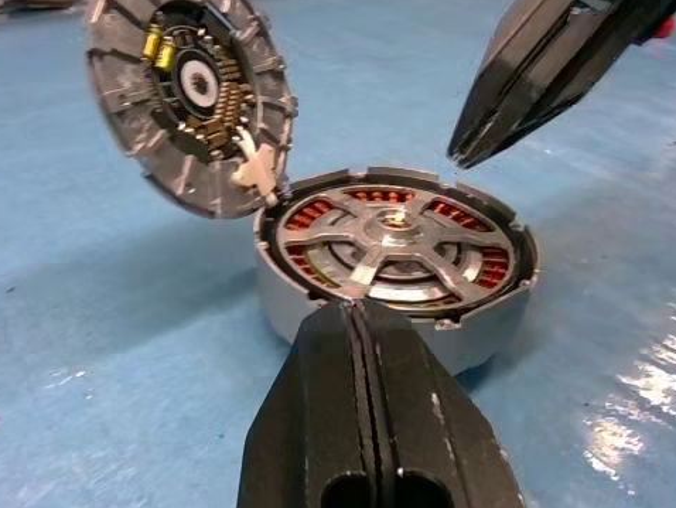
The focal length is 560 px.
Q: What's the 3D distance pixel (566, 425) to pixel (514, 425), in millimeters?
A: 16 mm
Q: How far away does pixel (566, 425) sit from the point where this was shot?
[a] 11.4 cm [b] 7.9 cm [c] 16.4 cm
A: c
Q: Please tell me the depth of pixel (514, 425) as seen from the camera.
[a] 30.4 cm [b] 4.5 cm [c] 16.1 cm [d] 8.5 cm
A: c
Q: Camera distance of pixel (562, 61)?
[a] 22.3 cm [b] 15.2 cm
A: b
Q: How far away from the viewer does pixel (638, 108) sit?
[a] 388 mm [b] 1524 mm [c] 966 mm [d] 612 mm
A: a
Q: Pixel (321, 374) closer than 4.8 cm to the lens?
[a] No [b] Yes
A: a
